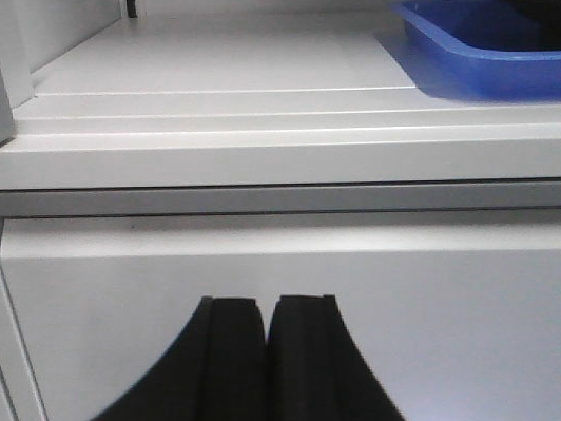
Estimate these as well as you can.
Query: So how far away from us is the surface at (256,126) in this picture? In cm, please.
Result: 30.3
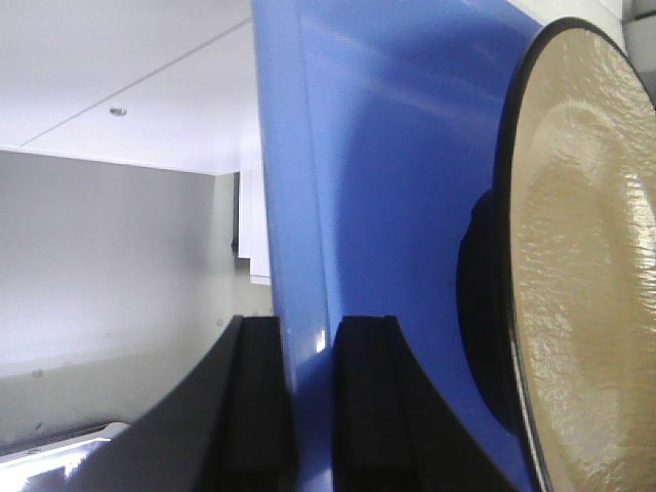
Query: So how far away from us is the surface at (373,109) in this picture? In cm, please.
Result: 18.1
